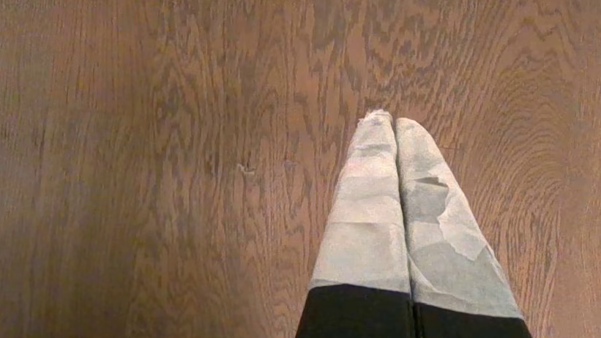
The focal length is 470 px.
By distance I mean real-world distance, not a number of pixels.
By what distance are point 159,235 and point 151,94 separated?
16.9cm

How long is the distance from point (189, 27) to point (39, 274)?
344 millimetres

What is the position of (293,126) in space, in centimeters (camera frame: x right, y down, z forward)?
(-0.8, -5.0, 56.5)

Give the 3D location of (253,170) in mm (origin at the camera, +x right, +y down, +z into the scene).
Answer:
(-55, 1, 570)

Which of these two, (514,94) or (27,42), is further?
(27,42)

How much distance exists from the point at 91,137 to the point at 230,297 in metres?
0.252

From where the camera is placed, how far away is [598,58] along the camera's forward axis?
21.03 inches

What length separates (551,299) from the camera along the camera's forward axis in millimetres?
550

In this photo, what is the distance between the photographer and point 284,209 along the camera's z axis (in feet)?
1.865

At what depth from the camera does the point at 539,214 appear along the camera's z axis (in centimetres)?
54.7

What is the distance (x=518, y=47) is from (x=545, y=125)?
100 millimetres

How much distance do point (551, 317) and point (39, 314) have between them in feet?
2.025

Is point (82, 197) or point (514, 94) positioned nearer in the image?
point (514, 94)

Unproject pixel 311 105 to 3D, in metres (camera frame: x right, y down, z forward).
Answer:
(0.014, -0.076, 0.563)

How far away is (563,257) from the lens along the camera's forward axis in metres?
0.547

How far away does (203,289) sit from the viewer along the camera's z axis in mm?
578

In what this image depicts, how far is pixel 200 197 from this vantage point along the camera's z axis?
57.6 centimetres

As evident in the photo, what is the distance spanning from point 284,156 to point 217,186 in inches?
3.47

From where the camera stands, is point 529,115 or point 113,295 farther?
point 113,295

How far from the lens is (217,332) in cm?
57.8

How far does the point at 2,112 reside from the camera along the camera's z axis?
59.3 cm
